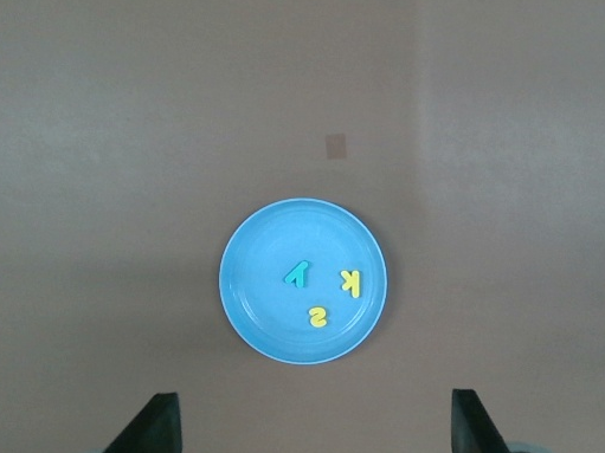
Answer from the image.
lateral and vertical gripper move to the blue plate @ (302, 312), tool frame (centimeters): left by 4.5, then down by 7.9
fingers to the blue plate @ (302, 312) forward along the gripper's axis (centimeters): 39.3
